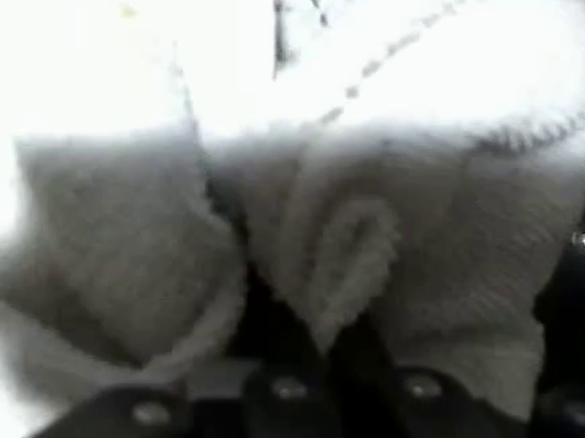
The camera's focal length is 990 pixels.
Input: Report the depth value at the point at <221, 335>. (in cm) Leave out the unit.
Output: 15.2
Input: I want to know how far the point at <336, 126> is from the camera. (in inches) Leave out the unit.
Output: 5.8
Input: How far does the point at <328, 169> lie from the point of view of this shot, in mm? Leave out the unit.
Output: 147
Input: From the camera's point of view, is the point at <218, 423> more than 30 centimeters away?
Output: no
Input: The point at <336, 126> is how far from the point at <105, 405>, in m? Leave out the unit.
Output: 0.055
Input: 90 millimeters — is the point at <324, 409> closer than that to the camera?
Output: no
